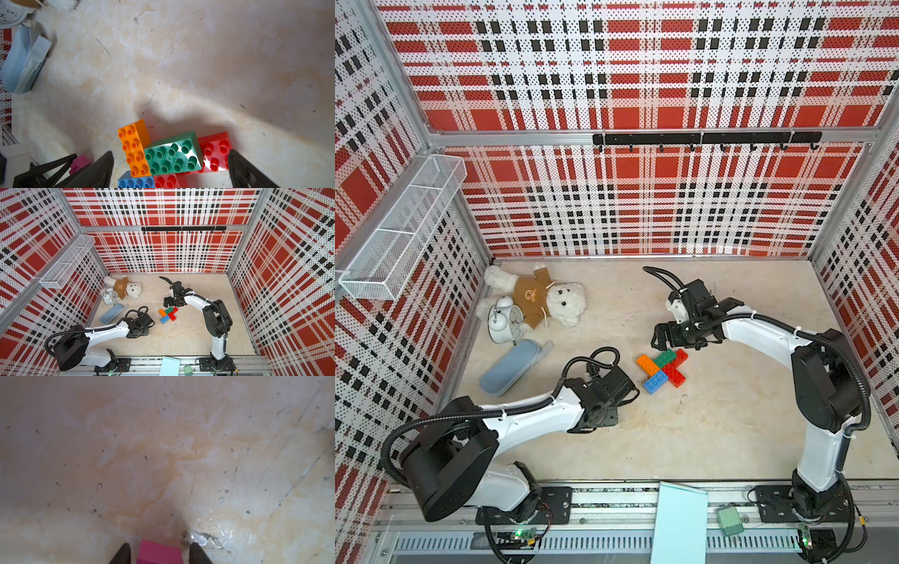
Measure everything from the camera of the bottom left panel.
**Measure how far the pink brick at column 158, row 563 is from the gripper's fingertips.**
My estimate: 1.2cm.

